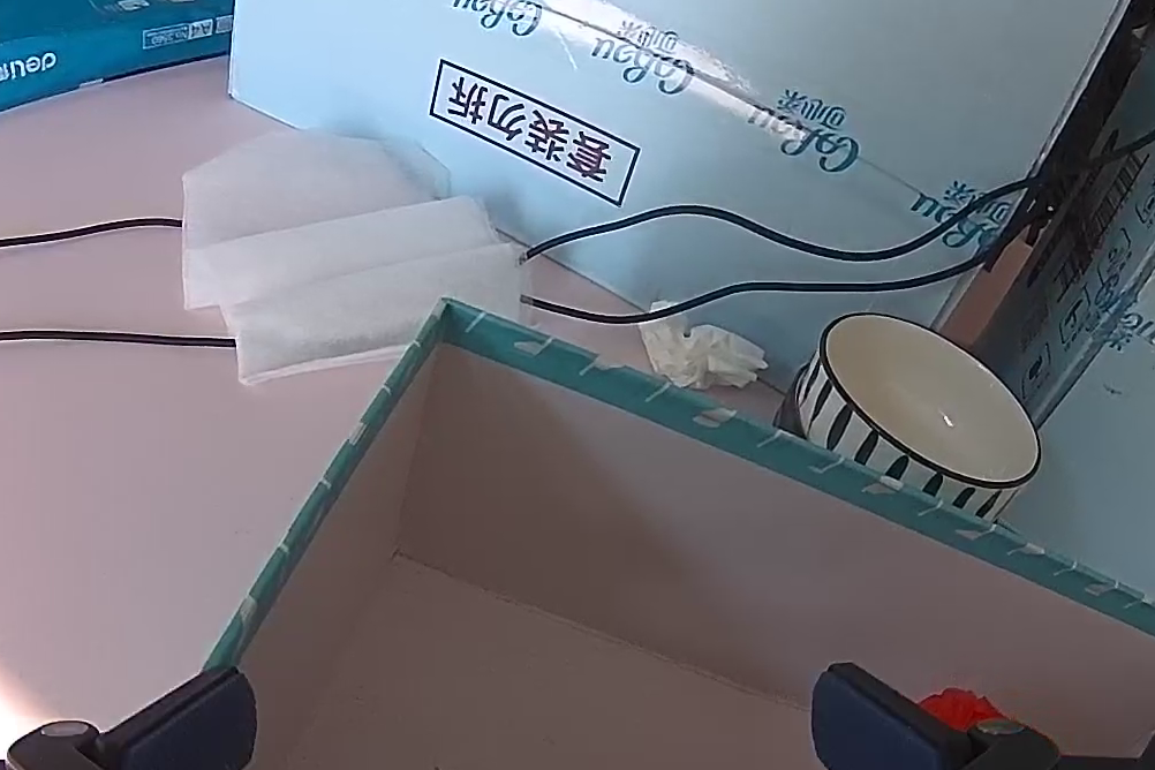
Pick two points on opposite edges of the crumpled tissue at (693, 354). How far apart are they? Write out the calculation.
Physical size ≈ 6.2 cm
Edge pixels: (642, 344), (764, 370)
Apparent size = sqrt((764 - 642)^2 + (370 - 344)^2) = 125 px
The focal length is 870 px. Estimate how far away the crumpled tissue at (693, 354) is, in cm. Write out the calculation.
Distance from the camera = focal length * physical size / apparent size = 870 * 6.2 / 125 = 43.2 cm
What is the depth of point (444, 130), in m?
0.464
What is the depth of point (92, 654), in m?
0.257
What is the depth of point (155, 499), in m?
0.304
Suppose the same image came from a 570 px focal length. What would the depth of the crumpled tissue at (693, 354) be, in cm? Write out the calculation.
Distance from the camera = focal length * physical size / apparent size = 570 * 6.2 / 125 = 28.3 cm
